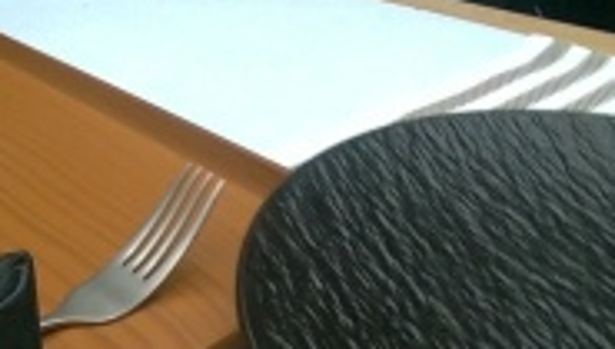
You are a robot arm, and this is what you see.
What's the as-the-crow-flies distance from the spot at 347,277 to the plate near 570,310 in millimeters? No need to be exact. A straight line from the spot at 347,277 to the plate near 570,310 would be 62mm long.
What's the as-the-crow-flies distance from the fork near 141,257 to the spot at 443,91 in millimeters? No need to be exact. A straight line from the fork near 141,257 to the spot at 443,91 would be 199mm long.
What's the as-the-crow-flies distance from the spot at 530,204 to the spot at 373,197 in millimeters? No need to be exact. A straight line from the spot at 530,204 to the spot at 373,197 would be 53mm long.
